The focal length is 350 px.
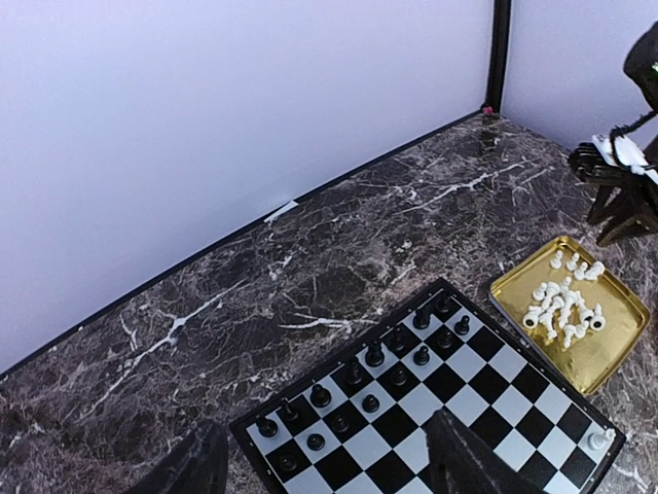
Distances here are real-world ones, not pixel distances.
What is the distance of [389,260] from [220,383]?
24.9cm

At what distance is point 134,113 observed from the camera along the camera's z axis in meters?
0.35

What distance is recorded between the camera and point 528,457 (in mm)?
237

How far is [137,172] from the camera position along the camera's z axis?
1.295ft

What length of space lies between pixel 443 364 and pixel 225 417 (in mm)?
224

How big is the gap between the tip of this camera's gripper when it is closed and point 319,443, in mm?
220

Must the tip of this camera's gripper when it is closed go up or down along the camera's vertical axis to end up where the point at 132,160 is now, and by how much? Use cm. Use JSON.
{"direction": "up", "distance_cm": 16.2}

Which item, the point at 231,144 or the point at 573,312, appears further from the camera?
the point at 231,144

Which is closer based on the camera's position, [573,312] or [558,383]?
[558,383]

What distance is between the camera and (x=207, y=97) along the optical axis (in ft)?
1.30

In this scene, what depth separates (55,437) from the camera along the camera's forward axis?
30.4cm

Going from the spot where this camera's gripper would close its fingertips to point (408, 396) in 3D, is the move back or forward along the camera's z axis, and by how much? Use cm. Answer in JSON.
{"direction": "forward", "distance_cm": 20.8}

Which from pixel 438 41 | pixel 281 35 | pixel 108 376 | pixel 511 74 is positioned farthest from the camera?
pixel 511 74

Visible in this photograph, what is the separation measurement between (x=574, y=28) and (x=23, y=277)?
3.363ft

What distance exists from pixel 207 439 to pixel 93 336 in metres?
0.44

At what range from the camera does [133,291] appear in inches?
18.59

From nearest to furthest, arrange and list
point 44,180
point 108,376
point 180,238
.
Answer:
point 44,180
point 108,376
point 180,238

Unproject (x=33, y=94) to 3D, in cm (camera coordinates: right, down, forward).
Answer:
(-30.7, -16.5, 26.5)

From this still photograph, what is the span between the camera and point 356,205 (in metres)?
0.52

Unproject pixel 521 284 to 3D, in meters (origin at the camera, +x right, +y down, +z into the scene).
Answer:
(0.245, 0.044, 0.381)

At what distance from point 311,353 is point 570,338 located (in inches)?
11.47

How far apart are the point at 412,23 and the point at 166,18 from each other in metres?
0.40

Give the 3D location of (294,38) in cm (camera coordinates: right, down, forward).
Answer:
(-3.4, -28.0, 41.5)

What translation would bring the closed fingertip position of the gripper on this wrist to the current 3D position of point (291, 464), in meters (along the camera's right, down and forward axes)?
(-0.028, 0.134, 0.175)

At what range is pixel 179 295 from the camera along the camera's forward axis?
441 millimetres

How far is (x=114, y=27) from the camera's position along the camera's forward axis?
28.3cm

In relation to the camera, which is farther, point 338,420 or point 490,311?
point 490,311
